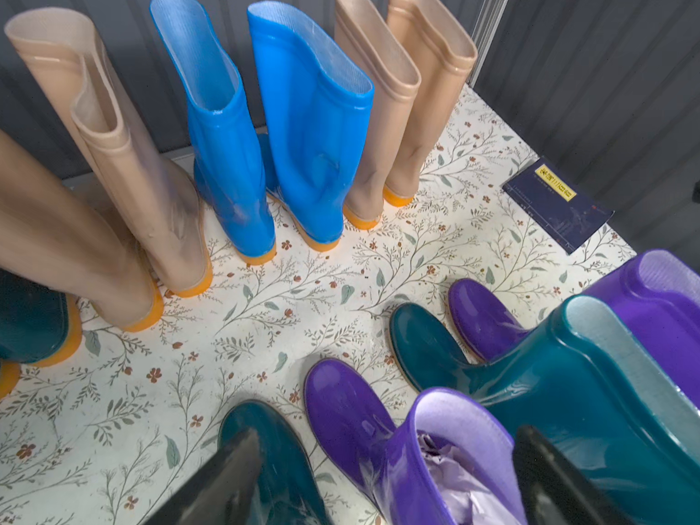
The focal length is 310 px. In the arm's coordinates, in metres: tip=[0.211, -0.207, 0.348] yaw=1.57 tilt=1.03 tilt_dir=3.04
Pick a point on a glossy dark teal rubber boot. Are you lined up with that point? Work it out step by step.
Glossy dark teal rubber boot: at (288, 510)
Spot straight below the gripper: (339, 461)
Offset right in the image ≈ -0.045 m
Offset up in the image ≈ -0.035 m
Image right, in the arm's axes = (cos(yaw), sin(yaw)) = (cos(1.57), sin(1.57)) = (0.001, 1.000)
Image up, in the arm's axes = (-sin(yaw), cos(yaw)) = (-1.000, 0.001)
Move = offset right × image right + offset up × image up = -0.045 × (0.001, 1.000) + (-0.035) × (-1.000, 0.001) = (0.035, -0.045) m
New position = tip + move = (0.211, -0.207) + (0.035, -0.045) = (0.246, -0.252) m
Distance to move = √(0.035² + (-0.045)²) = 0.057 m
Lined up (within 0.02 m)? 0.057 ≥ 0.02, so no
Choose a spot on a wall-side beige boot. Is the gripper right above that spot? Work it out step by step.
Wall-side beige boot: at (52, 35)
Spot straight below the gripper: (339, 461)
Offset right in the image ≈ -0.262 m
Offset up in the image ≈ 0.273 m
Image right, in the arm's axes = (cos(yaw), sin(yaw)) = (cos(1.57), sin(1.57)) = (0.001, 1.000)
Image up, in the arm's axes = (-sin(yaw), cos(yaw)) = (-1.000, 0.001)
Move = offset right × image right + offset up × image up = -0.262 × (0.001, 1.000) + 0.273 × (-1.000, 0.001) = (-0.273, -0.262) m
New position = tip + move = (0.211, -0.207) + (-0.273, -0.262) = (-0.062, -0.469) m
Distance to move = √((-0.273)² + (-0.262)²) = 0.378 m
Lined up (within 0.02 m)? 0.378 ≥ 0.02, so no
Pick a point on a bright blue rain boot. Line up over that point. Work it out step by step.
Bright blue rain boot: at (318, 92)
Spot straight below the gripper: (339, 461)
Offset right in the image ≈ -0.052 m
Offset up in the image ≈ 0.285 m
Image right, in the arm's axes = (cos(yaw), sin(yaw)) = (cos(1.57), sin(1.57)) = (0.001, 1.000)
Image up, in the arm's axes = (-sin(yaw), cos(yaw)) = (-1.000, 0.001)
Move = offset right × image right + offset up × image up = -0.052 × (0.001, 1.000) + 0.285 × (-1.000, 0.001) = (-0.285, -0.052) m
New position = tip + move = (0.211, -0.207) + (-0.285, -0.052) = (-0.074, -0.259) m
Distance to move = √((-0.285)² + (-0.052)²) = 0.290 m
Already lined up (within 0.02 m)? 0.290 ≥ 0.02, so no
